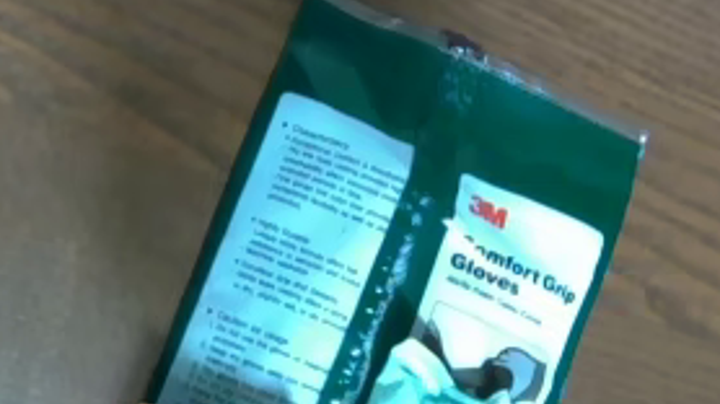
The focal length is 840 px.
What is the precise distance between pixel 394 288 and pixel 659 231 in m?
0.114

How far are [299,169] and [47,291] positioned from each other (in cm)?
9.3

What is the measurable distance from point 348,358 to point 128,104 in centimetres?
11.3

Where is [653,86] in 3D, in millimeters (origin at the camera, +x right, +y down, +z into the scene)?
(112, -45, 347)

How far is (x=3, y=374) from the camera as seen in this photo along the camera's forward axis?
0.838 ft

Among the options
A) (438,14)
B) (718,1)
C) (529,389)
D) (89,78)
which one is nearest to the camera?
(89,78)

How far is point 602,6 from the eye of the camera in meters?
0.345

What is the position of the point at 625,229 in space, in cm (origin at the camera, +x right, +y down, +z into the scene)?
(9.8, 1.0, 33.3)

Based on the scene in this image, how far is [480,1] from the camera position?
32.8cm

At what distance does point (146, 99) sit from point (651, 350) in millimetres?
206

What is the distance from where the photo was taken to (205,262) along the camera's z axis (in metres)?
0.276

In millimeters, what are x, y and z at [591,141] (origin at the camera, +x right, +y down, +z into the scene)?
(85, -23, 331)

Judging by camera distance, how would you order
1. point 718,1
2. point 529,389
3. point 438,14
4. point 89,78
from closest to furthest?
point 89,78, point 529,389, point 438,14, point 718,1

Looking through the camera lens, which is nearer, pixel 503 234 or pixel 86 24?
pixel 86 24

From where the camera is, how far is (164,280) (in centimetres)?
27.6

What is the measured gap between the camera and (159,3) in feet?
0.948

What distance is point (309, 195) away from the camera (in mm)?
286

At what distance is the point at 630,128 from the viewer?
0.340 m

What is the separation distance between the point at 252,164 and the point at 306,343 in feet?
0.206

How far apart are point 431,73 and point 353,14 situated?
0.117ft

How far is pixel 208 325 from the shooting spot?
10.62 inches

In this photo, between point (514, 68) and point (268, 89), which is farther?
point (514, 68)
